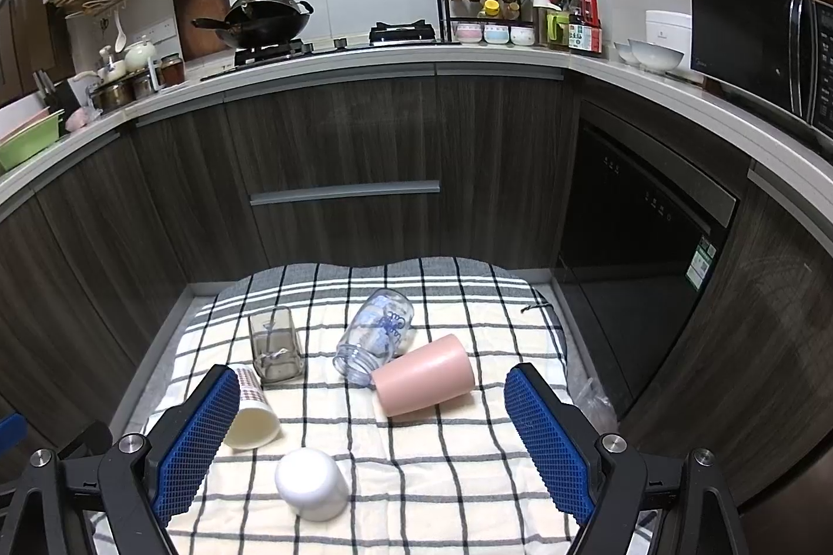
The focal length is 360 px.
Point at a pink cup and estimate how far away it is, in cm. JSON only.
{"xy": [432, 373], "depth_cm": 38.5}
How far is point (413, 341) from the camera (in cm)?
50.3
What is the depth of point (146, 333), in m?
1.070
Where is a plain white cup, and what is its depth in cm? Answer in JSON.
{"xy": [308, 478], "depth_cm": 29.4}
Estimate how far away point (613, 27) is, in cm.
68.7
